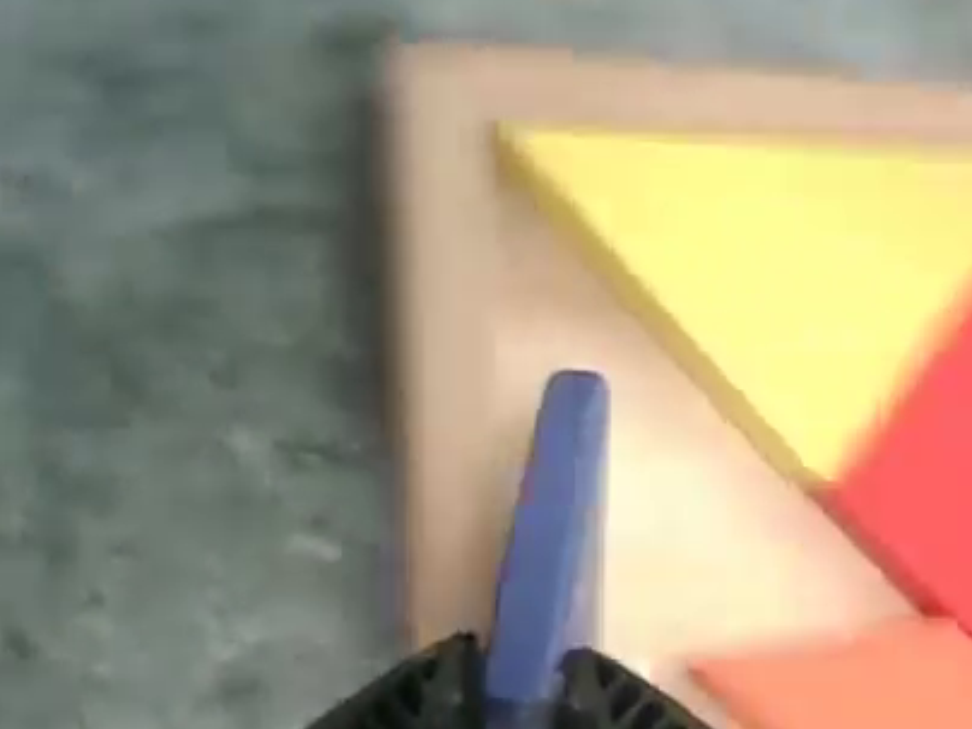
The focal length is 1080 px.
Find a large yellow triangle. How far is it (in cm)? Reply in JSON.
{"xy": [799, 275], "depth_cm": 15.5}
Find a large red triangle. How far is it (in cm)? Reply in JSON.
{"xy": [949, 499], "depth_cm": 17.2}
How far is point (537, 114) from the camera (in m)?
0.135
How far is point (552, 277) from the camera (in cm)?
14.2
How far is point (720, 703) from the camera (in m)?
0.162
